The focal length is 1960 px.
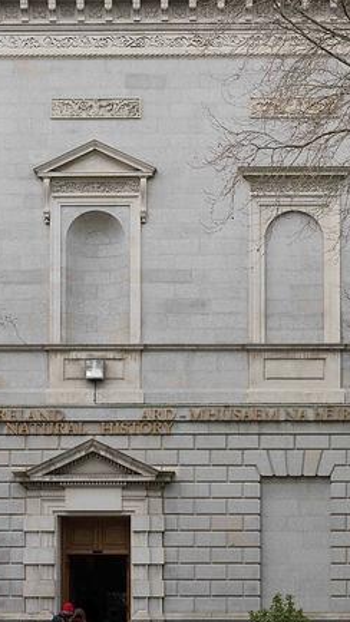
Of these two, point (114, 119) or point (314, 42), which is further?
point (114, 119)

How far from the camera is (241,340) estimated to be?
40611 millimetres

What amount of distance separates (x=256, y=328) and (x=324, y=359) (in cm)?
155

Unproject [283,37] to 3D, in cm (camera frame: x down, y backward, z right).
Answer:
(-432, -3108, 171)

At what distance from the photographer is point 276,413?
132 feet

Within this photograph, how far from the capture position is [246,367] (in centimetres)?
4054

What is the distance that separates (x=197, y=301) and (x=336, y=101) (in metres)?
13.3

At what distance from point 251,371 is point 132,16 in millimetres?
7899

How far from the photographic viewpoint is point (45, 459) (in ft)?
133

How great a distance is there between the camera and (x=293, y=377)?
4049 cm

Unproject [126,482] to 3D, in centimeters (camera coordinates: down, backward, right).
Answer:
(351, -4017, -98)

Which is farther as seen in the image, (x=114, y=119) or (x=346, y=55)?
(x=114, y=119)

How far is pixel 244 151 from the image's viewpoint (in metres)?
39.9

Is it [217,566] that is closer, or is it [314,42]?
[314,42]

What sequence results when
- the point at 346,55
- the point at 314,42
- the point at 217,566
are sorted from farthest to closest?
the point at 217,566, the point at 346,55, the point at 314,42

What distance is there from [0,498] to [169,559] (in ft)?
12.2

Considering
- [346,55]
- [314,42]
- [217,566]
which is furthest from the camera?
[217,566]

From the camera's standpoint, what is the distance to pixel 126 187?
135ft

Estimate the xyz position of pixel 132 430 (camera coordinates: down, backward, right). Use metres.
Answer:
(2.48, -40.53, -0.87)

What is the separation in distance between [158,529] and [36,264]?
608cm

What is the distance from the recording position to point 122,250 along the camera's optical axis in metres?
41.1

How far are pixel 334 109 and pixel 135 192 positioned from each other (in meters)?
13.6

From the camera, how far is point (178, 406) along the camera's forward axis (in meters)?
40.5
